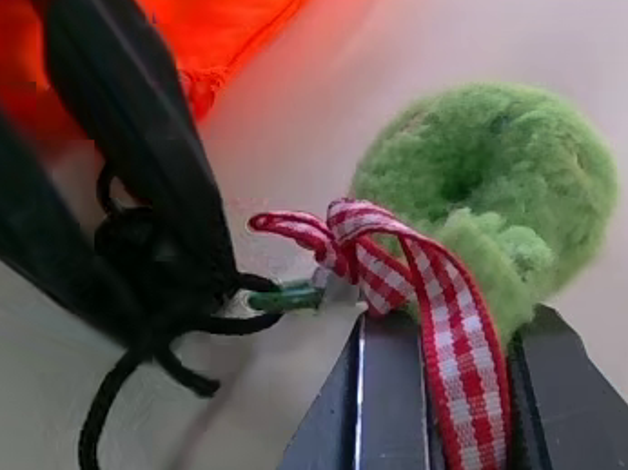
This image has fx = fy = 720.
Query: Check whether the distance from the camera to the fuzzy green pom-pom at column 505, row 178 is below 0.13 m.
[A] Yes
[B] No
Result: [A]
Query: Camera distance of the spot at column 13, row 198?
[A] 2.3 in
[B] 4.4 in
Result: [B]
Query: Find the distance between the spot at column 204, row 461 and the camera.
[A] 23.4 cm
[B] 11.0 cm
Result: [B]
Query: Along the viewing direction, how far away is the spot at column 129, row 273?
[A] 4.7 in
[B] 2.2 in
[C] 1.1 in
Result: [A]
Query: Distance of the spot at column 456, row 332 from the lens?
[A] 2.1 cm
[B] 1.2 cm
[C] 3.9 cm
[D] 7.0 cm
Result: [D]
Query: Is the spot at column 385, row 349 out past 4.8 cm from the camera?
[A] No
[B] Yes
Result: [B]
